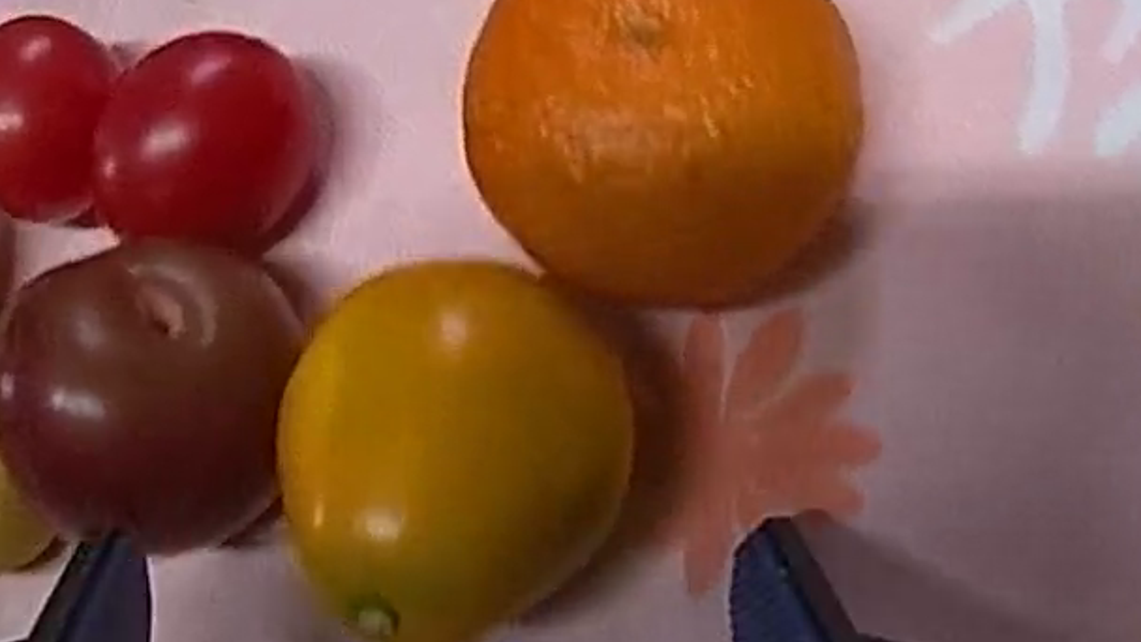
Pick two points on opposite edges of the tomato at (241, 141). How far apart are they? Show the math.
Real size ≈ 3.0 cm
Edges: (97, 124), (319, 151)
Apparent size = √((319 - 97)² + (151 - 124)²) = 224 px
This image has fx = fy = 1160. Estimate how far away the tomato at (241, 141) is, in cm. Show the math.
Depth = focal length · real size / apparent size = 1160 · 3.0 / 224 = 15.5 cm
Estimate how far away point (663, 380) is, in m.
0.135
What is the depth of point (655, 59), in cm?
11.6
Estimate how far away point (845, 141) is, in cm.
11.8
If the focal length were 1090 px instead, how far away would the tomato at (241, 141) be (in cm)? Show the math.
Depth = focal length · real size / apparent size = 1090 · 3.0 / 224 = 14.6 cm
